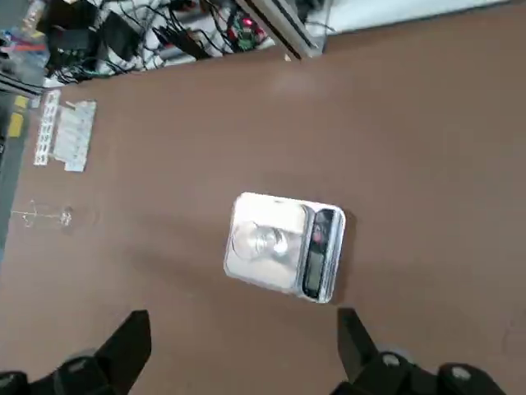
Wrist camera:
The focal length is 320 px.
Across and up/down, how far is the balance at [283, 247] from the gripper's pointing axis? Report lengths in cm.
3.9 cm to the right, 6.2 cm down
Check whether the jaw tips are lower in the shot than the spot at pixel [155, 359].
no
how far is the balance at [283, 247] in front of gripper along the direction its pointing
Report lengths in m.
0.345 m
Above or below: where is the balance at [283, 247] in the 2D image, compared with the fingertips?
above
